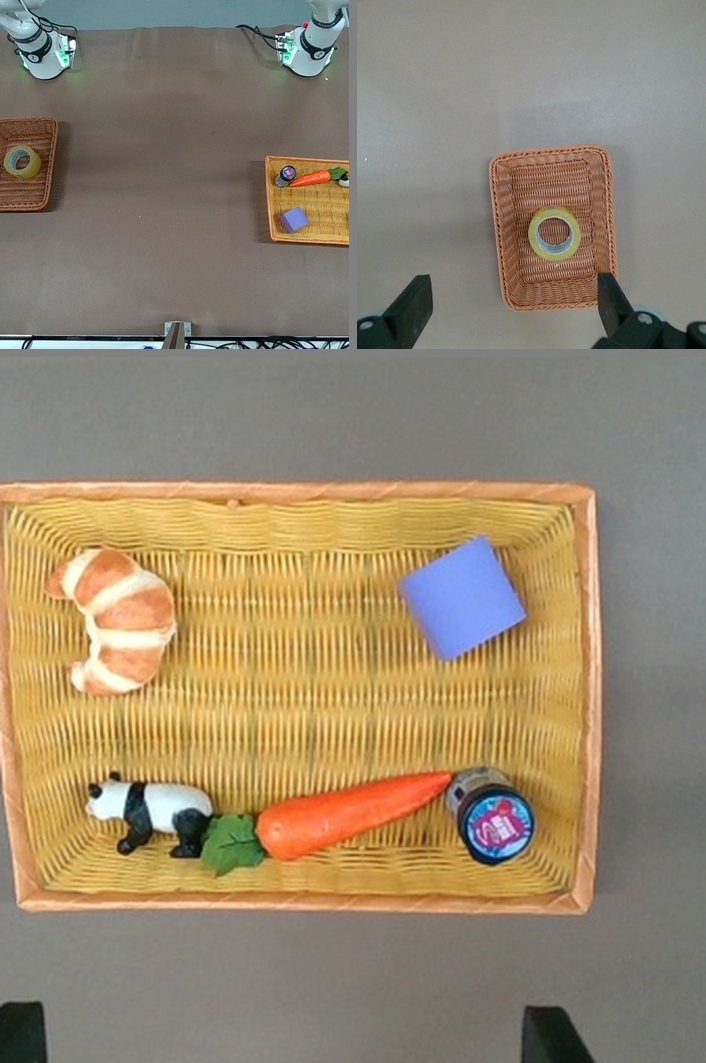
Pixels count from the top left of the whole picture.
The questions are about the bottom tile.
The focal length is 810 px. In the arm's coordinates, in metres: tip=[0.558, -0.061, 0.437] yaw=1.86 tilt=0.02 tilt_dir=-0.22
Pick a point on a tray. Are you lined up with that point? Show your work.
Tray: pixel (287, 522)
Where the gripper would land: (327, 771)
Error right in the picture ≈ -0.023 m
Error up in the picture ≈ 0.173 m
Picture right, in the arm's axes = (cos(yaw), sin(yaw)) = (cos(1.86), sin(1.86)) = (-0.285, 0.958)
Picture up, in the arm's axes = (-sin(yaw), cos(yaw)) = (-0.958, -0.285)
Move = error right × picture right + error up × picture up = -0.023 × (-0.285, 0.958) + 0.173 × (-0.958, -0.285) = (-0.159, -0.071) m
New position = tip + move = (0.558, -0.061) + (-0.159, -0.071) = (0.399, -0.132) m
Distance to move = √((-0.159)² + (-0.071)²) = 0.174 m
Lined up (within 0.02 m)? 0.174 ≥ 0.02, so no
